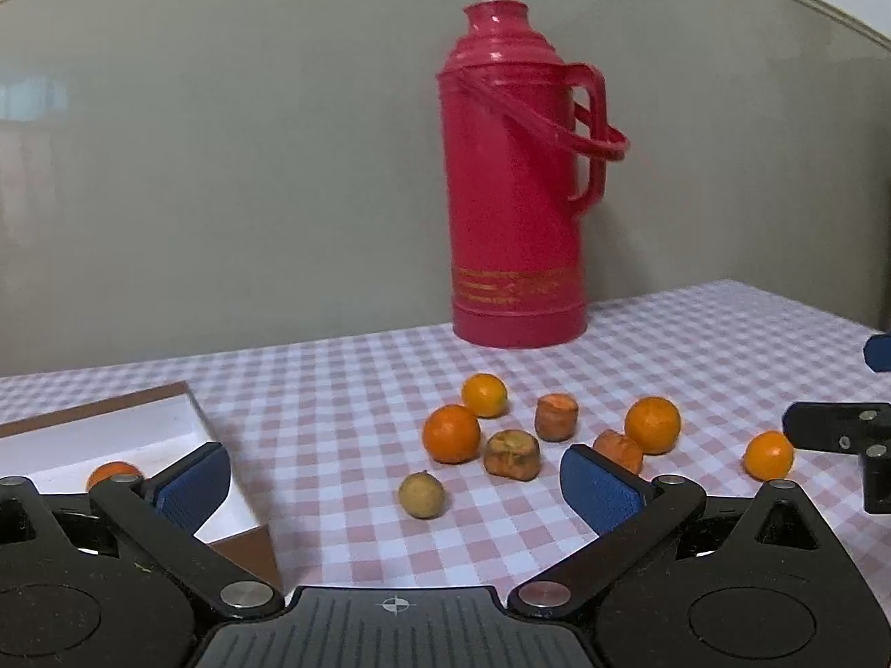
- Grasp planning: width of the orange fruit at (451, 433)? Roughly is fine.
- I'd put it at 0.04 m.
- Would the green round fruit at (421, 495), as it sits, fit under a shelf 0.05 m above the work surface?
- yes
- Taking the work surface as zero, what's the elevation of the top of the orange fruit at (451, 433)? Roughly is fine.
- It reaches 0.03 m.
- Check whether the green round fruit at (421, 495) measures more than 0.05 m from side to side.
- no
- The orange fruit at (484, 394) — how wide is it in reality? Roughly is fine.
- 0.03 m wide.
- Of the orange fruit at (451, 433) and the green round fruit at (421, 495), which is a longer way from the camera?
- The orange fruit is deeper.
